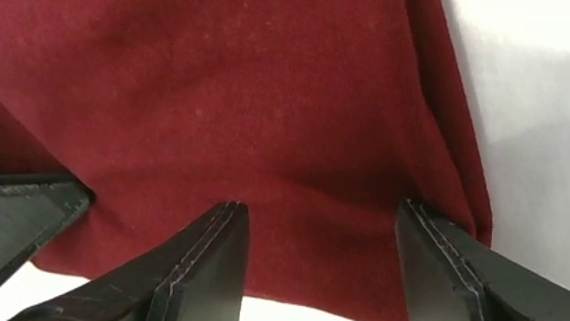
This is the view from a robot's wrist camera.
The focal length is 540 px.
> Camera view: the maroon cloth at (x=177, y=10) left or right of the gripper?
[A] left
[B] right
[A]
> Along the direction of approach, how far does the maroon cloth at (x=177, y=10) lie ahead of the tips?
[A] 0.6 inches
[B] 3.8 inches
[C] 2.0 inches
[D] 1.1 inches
[C]
